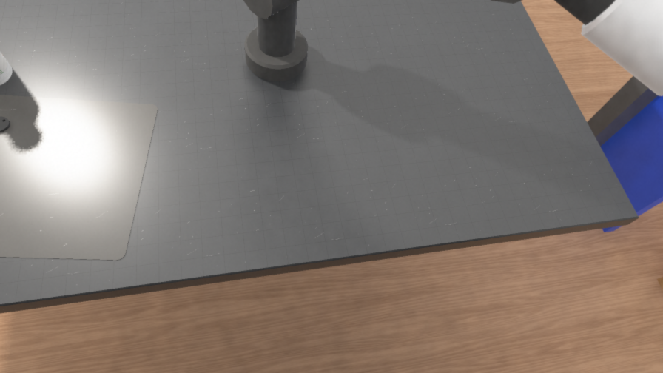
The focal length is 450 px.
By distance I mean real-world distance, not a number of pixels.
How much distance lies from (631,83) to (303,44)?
1.075m

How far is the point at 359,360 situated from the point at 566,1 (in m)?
1.128

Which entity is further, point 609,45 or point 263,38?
point 263,38

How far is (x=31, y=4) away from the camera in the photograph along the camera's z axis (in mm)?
731

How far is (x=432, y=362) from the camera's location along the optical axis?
4.160 feet

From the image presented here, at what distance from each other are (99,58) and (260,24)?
260mm

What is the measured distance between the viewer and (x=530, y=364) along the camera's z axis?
4.251ft

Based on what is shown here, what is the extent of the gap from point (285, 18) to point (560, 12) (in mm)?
1926

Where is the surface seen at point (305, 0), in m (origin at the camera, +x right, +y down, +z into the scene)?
(-0.046, -0.333, 0.808)

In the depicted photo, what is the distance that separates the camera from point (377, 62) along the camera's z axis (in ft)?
2.475

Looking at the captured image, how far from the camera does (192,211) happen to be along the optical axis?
589 mm

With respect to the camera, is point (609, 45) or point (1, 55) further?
point (1, 55)

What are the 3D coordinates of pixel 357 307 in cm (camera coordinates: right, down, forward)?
(7.7, 35.4, 131.9)

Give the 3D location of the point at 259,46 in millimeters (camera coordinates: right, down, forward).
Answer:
(-110, -214, 689)

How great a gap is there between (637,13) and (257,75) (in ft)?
1.738

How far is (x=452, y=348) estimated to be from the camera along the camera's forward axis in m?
1.292

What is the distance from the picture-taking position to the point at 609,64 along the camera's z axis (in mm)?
1951

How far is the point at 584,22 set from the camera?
0.307 meters

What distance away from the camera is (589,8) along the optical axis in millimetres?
292

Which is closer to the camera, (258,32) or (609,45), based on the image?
(609,45)

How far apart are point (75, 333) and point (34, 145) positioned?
2.605 feet
